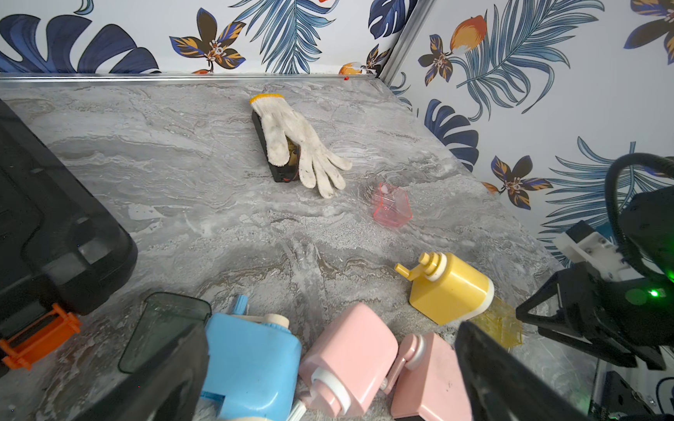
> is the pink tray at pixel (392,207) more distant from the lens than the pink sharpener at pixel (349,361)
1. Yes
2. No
1. Yes
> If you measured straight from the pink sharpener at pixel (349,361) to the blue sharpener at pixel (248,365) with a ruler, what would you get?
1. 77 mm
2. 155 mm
1. 77 mm
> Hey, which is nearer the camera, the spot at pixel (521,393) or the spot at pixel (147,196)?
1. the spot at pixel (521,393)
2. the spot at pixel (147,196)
1. the spot at pixel (521,393)
